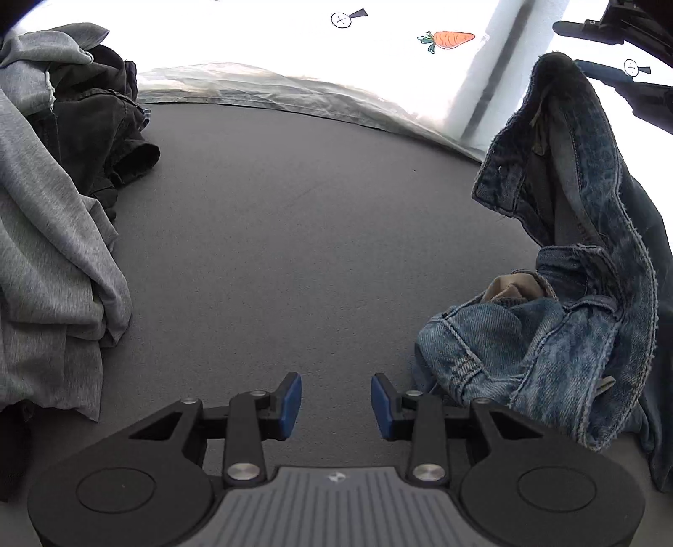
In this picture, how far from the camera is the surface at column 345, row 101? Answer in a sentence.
Looking through the camera, the surface at column 345, row 101 is about 39.1 cm away.
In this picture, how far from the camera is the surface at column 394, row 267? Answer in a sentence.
Looking through the camera, the surface at column 394, row 267 is about 28.0 cm away.
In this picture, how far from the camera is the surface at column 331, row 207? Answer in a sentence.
Looking through the camera, the surface at column 331, row 207 is about 30.7 cm away.
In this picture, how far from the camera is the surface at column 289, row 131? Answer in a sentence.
Looking through the camera, the surface at column 289, row 131 is about 37.1 cm away.
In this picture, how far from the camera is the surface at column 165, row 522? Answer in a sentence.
Looking through the camera, the surface at column 165, row 522 is about 4.0 cm away.
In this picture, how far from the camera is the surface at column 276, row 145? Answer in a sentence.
Looking through the camera, the surface at column 276, row 145 is about 35.1 cm away.
